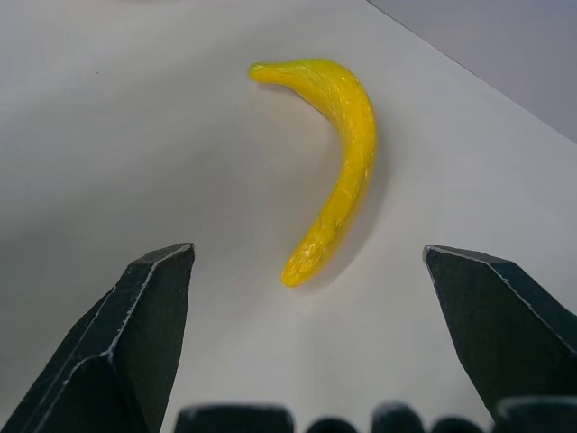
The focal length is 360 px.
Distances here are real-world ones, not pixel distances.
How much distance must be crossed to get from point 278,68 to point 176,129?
7.7cm

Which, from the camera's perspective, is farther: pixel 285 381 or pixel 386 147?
pixel 386 147

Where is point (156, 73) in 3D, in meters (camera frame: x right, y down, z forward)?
(-0.087, -0.097, 0.238)

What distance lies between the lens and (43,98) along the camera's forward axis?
22.2cm

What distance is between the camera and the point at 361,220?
20.9 centimetres

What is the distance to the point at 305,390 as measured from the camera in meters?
0.166

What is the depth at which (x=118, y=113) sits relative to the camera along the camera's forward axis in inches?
8.77

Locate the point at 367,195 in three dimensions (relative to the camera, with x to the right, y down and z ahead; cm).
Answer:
(5.0, -1.3, 21.6)

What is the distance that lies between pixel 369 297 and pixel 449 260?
10.5 cm

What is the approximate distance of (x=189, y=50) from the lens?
0.250m

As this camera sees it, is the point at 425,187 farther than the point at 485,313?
Yes

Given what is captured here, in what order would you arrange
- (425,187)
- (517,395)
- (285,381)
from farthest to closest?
(425,187), (285,381), (517,395)

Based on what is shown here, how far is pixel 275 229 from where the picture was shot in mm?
202

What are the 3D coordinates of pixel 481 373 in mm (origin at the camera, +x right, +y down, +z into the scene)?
(42, 34, 76)

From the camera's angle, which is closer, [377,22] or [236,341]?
[236,341]

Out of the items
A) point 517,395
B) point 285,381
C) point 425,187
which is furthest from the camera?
point 425,187

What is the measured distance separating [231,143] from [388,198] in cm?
10.2

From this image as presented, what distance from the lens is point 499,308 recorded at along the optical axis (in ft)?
0.232

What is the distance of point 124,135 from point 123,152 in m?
0.013

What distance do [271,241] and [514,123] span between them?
0.638ft

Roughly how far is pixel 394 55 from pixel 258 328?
220 millimetres

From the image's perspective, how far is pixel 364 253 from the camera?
20.1 centimetres

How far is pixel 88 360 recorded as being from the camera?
2.20 inches
